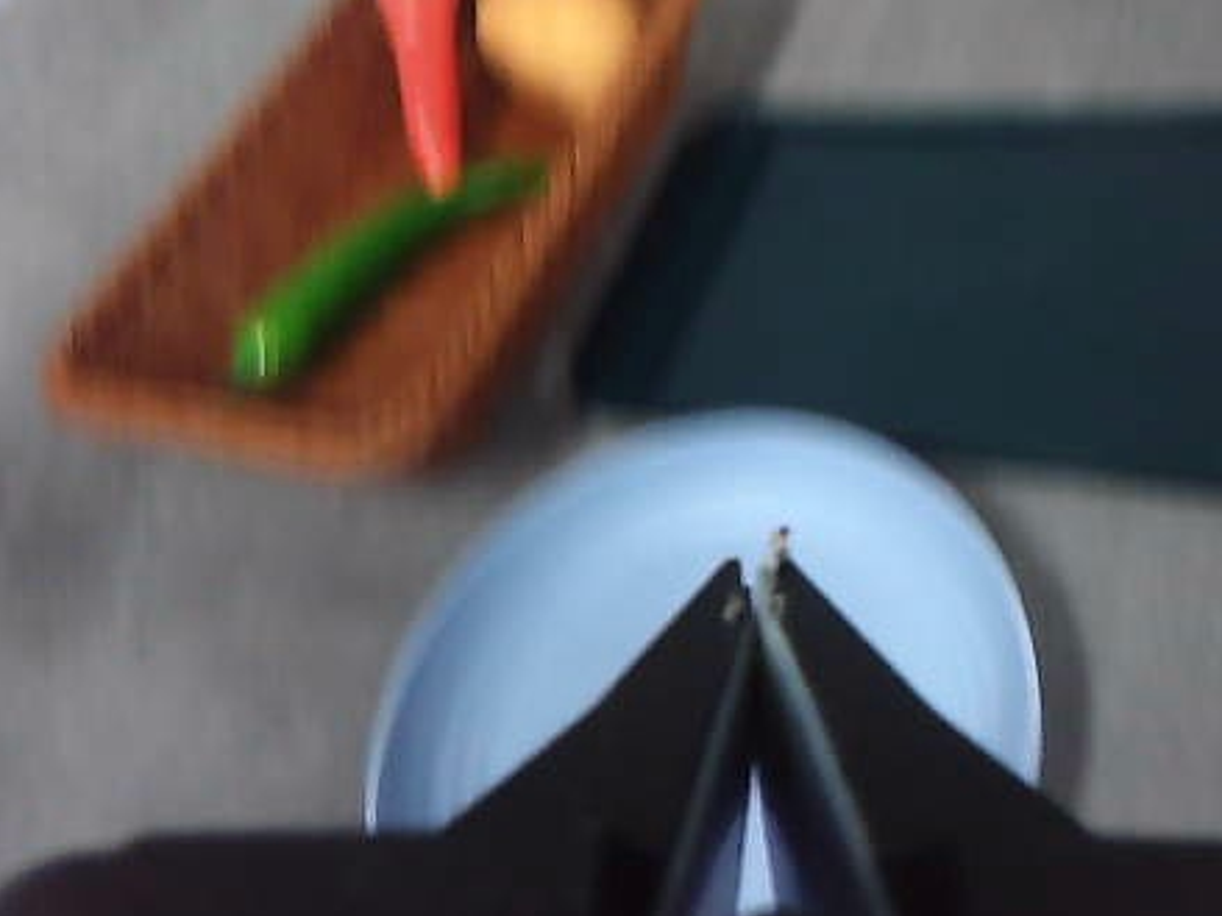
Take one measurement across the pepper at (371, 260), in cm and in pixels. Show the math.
Actual size: about 14.5 cm
Edges: (228, 368), (508, 157)
Size in pixels = sqrt((508 - 228)^2 + (368 - 157)^2) = 351 px
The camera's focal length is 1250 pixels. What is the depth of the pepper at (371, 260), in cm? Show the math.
Depth = focal length * actual size / size in pixels = 1250 * 14.5 / 351 = 51.6 cm
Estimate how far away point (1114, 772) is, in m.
0.338
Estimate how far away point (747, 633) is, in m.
0.111
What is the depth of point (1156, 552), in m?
0.370
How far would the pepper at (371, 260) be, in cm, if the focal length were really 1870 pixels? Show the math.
Depth = focal length * actual size / size in pixels = 1870 * 14.5 / 351 = 77.3 cm
